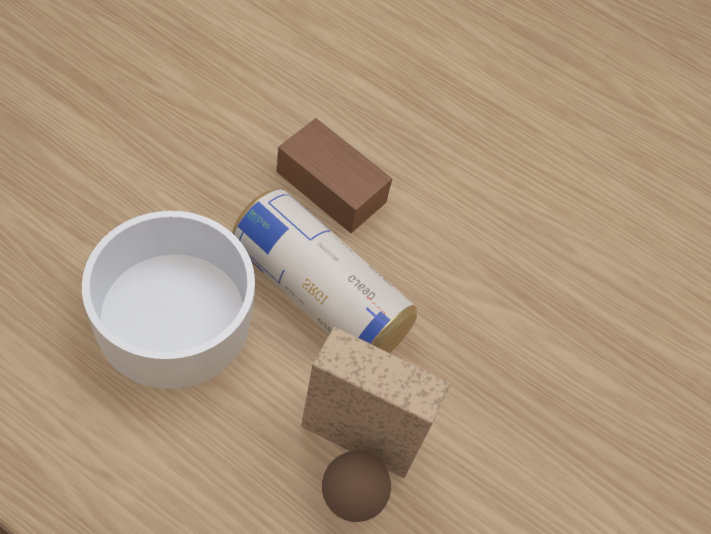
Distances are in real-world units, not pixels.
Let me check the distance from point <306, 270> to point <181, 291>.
about 9.4 cm
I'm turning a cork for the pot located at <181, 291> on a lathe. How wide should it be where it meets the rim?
about 9.9 cm
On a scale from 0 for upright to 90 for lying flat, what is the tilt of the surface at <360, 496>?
about 55°
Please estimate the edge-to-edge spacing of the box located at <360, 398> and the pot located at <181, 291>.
about 5.9 cm
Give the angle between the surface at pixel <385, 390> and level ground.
about 0°
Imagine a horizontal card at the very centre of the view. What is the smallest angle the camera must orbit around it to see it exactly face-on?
about 31°
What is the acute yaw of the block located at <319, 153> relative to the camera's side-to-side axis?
about 42°
